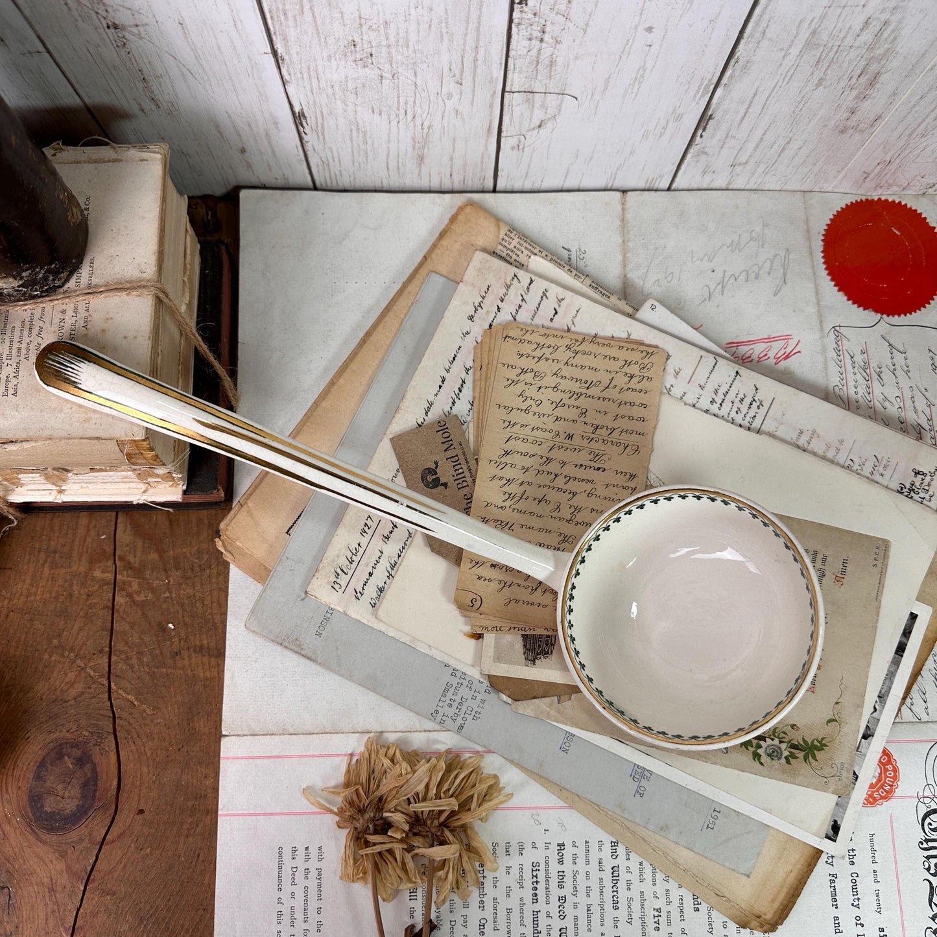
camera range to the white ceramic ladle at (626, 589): 41.5 centimetres.
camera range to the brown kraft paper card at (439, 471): 43.8 centimetres.
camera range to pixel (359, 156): 45.3 centimetres.
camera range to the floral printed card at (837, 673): 41.5 centimetres.
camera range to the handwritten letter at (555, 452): 43.3 centimetres.
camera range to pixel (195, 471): 43.3 centimetres.
